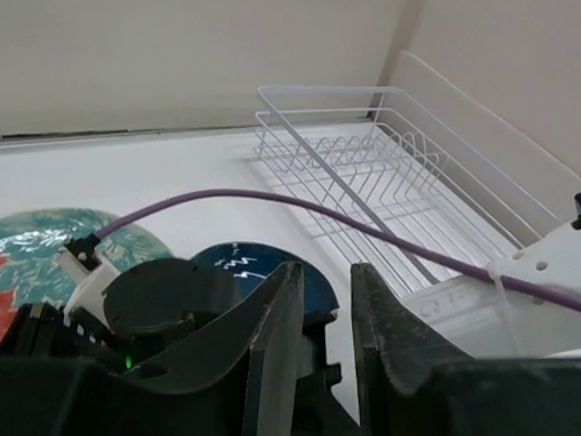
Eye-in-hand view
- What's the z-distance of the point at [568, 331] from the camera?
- 0.269m
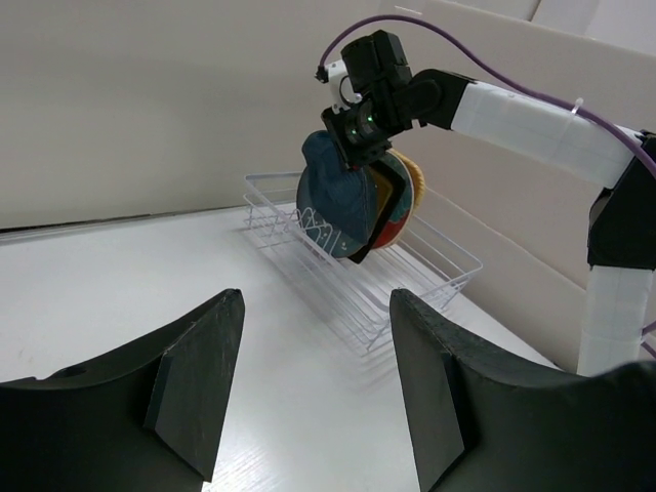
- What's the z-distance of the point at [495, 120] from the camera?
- 0.435m
